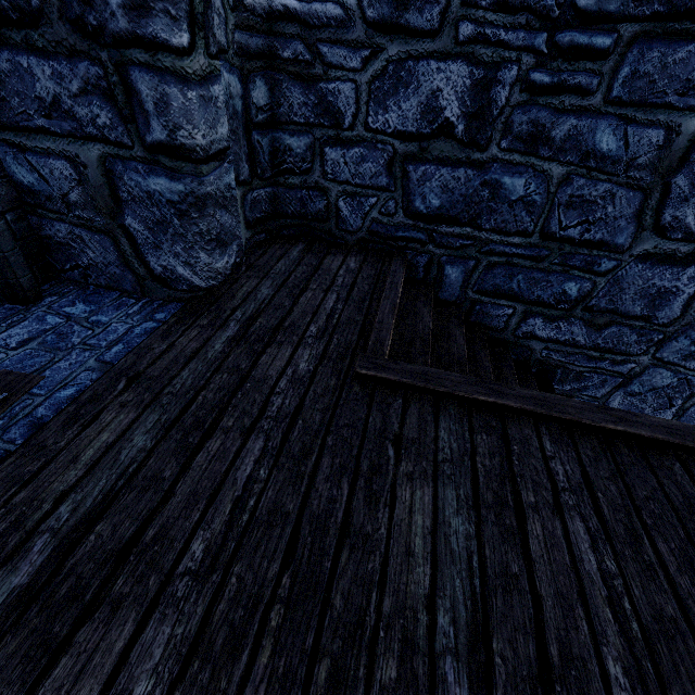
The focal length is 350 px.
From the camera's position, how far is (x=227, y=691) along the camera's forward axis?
1.03 meters

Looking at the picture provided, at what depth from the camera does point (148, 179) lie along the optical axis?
2.04 metres

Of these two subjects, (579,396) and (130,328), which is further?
(579,396)

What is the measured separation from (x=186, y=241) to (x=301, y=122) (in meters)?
1.70

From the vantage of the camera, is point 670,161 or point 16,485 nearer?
point 16,485

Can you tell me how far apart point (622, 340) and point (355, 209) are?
3.13 m

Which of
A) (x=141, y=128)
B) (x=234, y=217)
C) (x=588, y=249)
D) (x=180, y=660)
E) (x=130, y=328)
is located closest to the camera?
(x=180, y=660)

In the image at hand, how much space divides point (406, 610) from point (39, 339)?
2.50 m

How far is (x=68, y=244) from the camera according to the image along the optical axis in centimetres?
246

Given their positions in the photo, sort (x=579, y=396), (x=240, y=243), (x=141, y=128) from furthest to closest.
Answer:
1. (x=579, y=396)
2. (x=240, y=243)
3. (x=141, y=128)

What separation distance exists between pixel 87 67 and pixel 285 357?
1.80 meters

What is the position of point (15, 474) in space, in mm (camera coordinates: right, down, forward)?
(-1405, 536, 1472)

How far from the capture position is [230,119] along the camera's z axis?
2.64 metres

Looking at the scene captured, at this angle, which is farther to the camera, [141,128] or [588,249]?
[588,249]

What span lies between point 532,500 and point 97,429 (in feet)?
6.87

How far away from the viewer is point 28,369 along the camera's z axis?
1.95 meters

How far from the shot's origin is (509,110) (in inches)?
109

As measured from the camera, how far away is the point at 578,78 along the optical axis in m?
2.57

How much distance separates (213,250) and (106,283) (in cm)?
97

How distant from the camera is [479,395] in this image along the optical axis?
2025 millimetres

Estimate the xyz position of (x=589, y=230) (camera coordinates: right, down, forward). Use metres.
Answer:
(2.19, -1.06, 3.14)

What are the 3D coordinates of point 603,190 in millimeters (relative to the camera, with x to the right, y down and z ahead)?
(2166, -1329, 2943)

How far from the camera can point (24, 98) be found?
75.5 inches
